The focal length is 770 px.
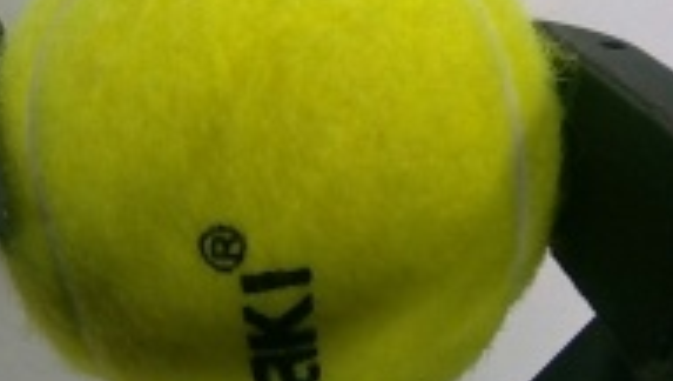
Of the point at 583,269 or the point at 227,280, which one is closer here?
the point at 227,280

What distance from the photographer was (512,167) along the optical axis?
0.069m

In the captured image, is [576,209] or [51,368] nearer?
[576,209]

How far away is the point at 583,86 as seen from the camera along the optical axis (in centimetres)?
8.2

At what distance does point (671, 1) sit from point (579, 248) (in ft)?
0.483

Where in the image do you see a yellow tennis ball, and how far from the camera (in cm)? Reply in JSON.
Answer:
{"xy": [276, 149], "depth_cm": 6.0}

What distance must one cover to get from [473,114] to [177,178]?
2.5 cm

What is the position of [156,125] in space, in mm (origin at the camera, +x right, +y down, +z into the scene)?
(-14, -5, 60)

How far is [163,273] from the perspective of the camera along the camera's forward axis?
0.206ft

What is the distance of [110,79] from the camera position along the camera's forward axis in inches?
2.38

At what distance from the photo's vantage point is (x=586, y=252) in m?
0.083

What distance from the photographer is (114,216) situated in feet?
0.203

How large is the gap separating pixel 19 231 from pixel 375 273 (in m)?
0.033

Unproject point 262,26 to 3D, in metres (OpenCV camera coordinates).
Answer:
(-0.006, -0.013, 0.060)

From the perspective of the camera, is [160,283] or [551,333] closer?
[160,283]

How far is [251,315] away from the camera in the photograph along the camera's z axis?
2.53 inches

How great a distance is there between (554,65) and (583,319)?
0.489 feet

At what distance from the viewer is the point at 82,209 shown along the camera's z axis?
0.063 meters
